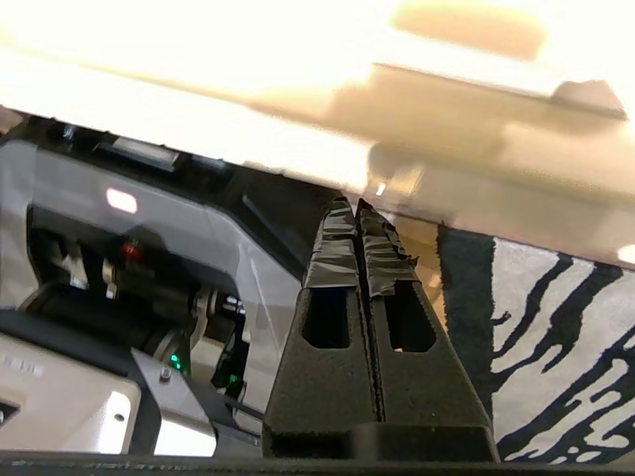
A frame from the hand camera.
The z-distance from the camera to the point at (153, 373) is 0.406 m.
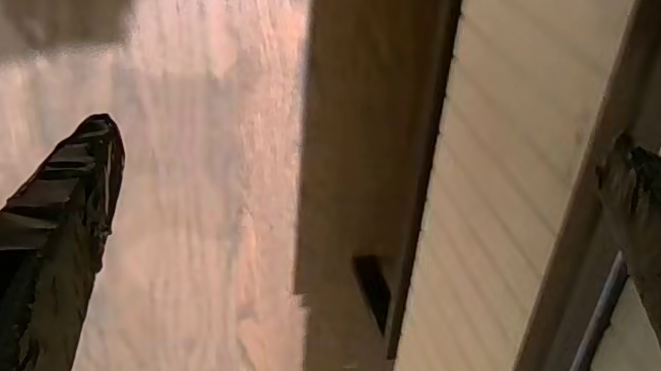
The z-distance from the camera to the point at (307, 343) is 0.583 m.
